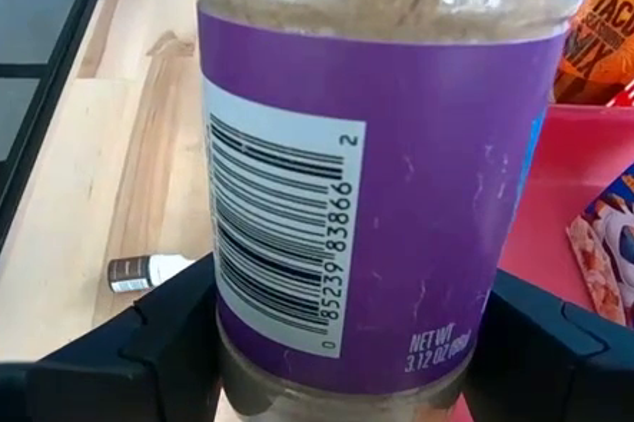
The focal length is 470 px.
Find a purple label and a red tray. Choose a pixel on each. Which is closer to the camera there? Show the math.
Purple label: at (369, 133), depth ≈ 5.0 cm
Red tray: at (596, 138), depth ≈ 28.3 cm
Depths: 5.0 < 28.3
Closer: purple label
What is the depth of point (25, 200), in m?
0.31
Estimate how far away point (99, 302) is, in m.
0.27
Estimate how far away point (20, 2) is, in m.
1.68
